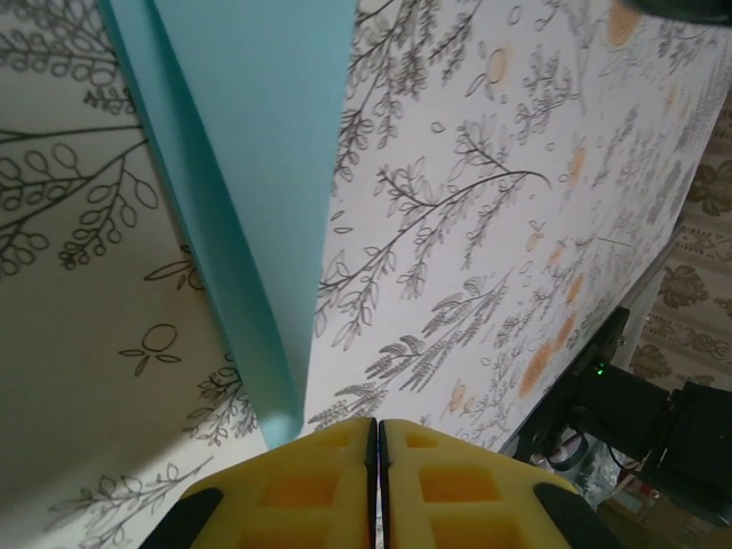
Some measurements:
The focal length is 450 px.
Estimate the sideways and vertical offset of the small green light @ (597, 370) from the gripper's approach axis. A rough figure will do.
right 7 in, then down 6 in
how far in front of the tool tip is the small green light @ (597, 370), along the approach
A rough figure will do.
roughly 9 in
